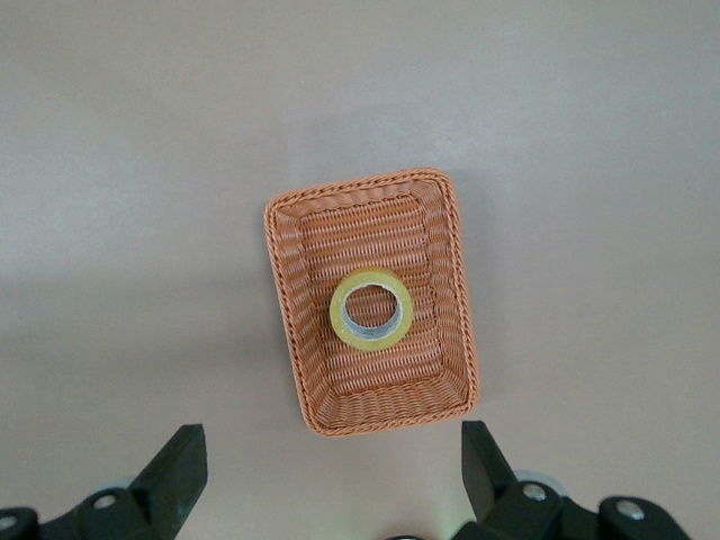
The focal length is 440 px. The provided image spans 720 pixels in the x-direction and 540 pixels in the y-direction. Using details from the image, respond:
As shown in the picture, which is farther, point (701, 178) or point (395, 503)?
point (395, 503)

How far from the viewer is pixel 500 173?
59.9 centimetres

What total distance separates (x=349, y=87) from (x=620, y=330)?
0.521 m

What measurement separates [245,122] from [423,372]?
0.438m

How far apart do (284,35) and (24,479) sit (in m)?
0.788

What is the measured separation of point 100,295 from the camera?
2.094 ft

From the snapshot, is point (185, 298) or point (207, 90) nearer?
point (207, 90)

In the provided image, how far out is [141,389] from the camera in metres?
0.661

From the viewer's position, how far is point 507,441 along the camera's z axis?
66.6 centimetres

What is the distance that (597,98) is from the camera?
58.0 centimetres

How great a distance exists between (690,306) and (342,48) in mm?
612

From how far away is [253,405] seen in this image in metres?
0.663

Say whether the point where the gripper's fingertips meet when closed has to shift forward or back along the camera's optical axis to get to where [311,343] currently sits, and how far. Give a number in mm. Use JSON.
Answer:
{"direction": "forward", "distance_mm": 451}

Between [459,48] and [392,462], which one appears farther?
[392,462]

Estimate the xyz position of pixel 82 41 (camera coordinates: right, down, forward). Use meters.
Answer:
(-0.375, -0.309, 0.578)

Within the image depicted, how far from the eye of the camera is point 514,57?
1.879ft

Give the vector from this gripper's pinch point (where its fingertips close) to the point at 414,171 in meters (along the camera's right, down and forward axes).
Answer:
(0.076, -0.185, 0.380)

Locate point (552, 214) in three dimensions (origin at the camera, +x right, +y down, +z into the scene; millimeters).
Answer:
(266, -81, 607)

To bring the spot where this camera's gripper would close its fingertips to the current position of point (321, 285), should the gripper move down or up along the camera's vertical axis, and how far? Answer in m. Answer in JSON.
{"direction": "up", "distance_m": 0.041}

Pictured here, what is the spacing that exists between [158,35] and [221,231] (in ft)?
0.889

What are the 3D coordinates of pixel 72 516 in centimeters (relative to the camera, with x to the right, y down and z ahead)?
(-6.7, 5.7, 9.9)

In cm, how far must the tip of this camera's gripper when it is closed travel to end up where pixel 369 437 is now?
54.1

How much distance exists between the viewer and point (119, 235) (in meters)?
0.623

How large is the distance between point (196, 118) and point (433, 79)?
326 millimetres

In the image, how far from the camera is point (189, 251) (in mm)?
625

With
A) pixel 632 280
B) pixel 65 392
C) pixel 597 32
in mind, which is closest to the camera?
pixel 597 32

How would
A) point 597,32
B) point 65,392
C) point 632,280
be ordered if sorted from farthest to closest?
1. point 65,392
2. point 632,280
3. point 597,32
